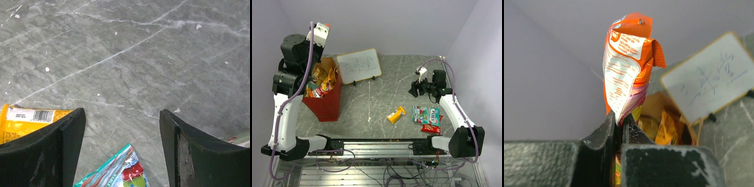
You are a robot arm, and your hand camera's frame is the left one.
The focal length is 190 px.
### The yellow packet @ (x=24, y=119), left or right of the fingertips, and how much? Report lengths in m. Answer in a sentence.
Relative to the jaws, the side-to-side position of the yellow packet @ (x=24, y=119) is 0.16 m to the left.

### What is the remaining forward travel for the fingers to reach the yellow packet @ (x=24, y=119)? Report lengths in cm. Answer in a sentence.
The forward offset of the yellow packet @ (x=24, y=119) from the gripper's fingertips along the gripper's axis is 6 cm.

